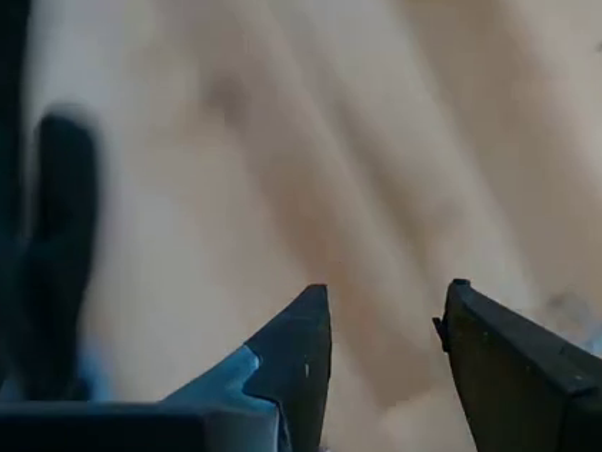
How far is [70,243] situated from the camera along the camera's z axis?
0.195 meters

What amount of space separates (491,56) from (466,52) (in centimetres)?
1.0

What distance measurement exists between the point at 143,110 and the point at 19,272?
79 mm

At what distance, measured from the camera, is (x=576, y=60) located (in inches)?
7.15

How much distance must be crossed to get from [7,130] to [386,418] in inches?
7.96

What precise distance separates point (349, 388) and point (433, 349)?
1.65 inches

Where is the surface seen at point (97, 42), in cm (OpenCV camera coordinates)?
(-8.4, -7.6, 20.0)

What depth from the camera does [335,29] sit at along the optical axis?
19.0 cm

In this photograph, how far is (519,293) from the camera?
0.196 m

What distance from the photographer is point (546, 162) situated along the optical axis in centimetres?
18.8

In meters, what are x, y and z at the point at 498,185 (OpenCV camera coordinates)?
(0.085, -0.017, 0.191)

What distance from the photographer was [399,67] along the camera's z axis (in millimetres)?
189

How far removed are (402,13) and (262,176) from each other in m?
0.089

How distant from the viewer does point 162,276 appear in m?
0.211

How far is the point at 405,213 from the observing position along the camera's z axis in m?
0.197

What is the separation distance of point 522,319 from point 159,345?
0.173m

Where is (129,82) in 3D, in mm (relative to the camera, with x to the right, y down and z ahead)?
(-71, -60, 201)

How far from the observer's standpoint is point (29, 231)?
0.198 m

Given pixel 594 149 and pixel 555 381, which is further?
pixel 594 149

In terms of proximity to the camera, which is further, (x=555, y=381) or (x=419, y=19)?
(x=419, y=19)

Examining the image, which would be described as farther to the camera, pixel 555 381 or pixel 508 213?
pixel 508 213
